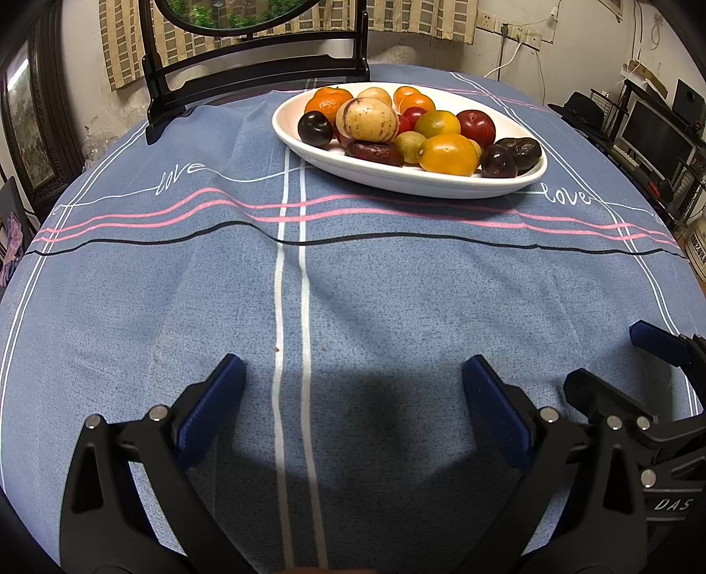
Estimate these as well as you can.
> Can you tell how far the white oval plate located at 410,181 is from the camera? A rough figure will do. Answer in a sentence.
The depth is 0.14m.
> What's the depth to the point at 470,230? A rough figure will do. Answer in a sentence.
I'd estimate 0.16m.
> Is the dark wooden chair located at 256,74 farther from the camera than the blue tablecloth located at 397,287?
Yes
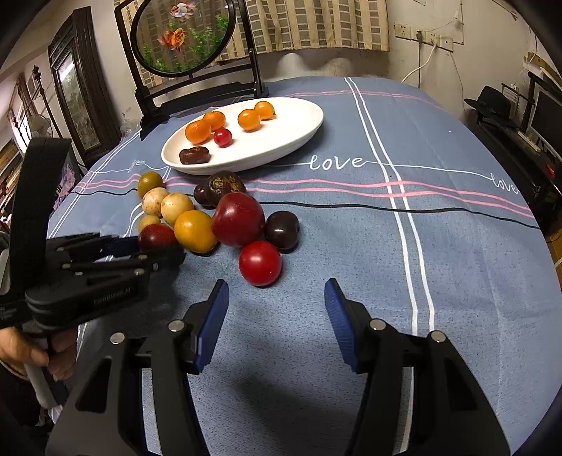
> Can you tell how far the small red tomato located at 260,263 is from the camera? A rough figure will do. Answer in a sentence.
The depth is 0.15m.
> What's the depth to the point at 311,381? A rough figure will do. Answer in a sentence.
I'd estimate 0.11m.
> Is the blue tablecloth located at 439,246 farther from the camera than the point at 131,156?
No
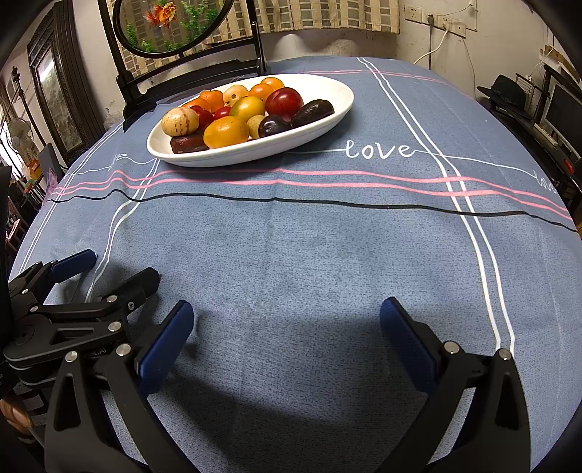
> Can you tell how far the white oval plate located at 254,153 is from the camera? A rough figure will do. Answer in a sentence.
The depth is 0.17m.
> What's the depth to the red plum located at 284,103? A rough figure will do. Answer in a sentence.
I'd estimate 0.20m.
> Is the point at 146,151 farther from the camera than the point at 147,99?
No
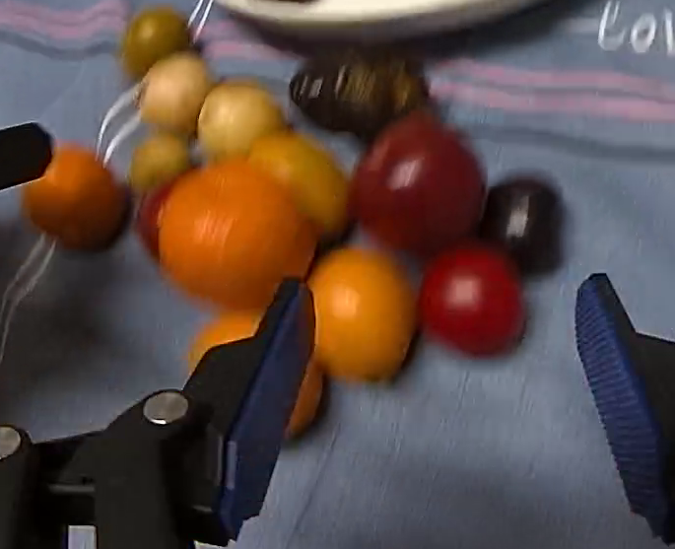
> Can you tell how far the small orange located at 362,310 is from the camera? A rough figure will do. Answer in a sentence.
The depth is 0.17m.
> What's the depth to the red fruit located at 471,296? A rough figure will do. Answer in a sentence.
I'd estimate 0.17m.
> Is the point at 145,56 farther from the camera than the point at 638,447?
Yes
